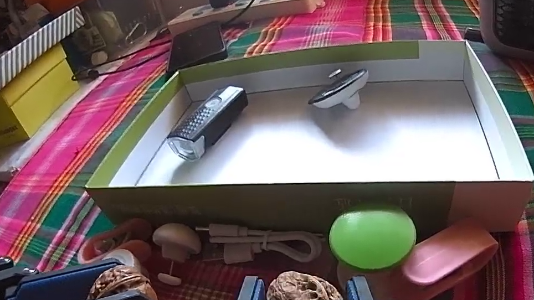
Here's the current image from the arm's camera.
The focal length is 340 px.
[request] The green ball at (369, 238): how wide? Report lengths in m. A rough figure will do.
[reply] 0.03 metres
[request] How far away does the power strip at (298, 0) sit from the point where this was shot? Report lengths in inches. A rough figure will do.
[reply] 16 inches
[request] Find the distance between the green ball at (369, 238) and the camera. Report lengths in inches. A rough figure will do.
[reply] 5 inches
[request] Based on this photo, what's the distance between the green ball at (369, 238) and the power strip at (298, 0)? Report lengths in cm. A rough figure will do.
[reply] 41 centimetres
